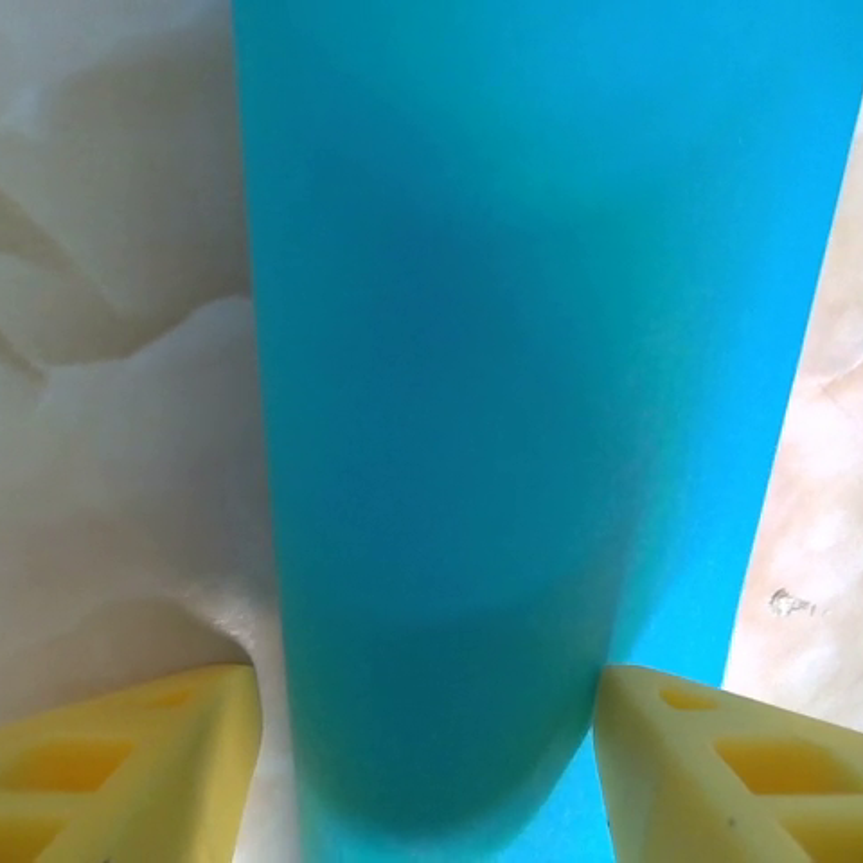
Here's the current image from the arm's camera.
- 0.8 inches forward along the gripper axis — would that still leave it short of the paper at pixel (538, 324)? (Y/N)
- N
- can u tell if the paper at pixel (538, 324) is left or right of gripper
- right
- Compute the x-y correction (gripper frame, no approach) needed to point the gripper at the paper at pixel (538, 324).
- right: 0.5 inches; up: 1.9 inches
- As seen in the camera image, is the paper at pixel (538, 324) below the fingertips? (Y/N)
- N
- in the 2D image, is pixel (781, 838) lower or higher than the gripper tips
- lower
